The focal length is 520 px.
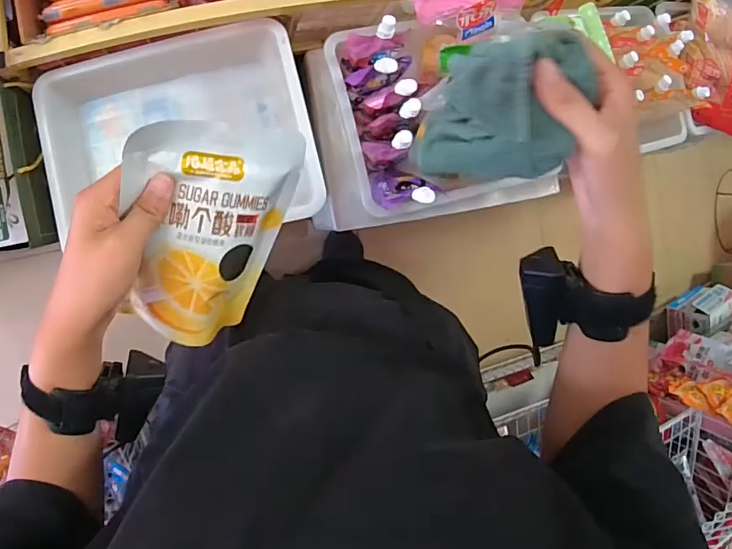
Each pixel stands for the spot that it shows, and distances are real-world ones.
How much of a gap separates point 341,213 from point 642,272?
18.01 inches

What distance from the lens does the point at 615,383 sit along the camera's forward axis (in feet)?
1.11

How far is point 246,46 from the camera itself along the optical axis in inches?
22.30

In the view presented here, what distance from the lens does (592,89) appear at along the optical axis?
27.4 cm

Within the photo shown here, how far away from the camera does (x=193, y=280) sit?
0.34 meters

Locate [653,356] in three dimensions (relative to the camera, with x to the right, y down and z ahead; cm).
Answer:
(70.4, 21.2, 109.7)

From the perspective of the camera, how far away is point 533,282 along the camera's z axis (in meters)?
0.36

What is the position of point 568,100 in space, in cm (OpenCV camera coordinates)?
(12.1, -9.2, 26.9)

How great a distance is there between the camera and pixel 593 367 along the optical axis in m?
0.35

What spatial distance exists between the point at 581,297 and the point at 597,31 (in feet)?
1.25

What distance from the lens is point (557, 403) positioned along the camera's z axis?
1.279ft

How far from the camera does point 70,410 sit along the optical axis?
0.955 ft

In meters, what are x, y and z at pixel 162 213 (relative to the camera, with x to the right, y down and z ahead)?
(-0.125, -0.037, 0.300)

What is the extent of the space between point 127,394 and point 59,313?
8.2 cm

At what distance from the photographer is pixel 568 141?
0.925 ft
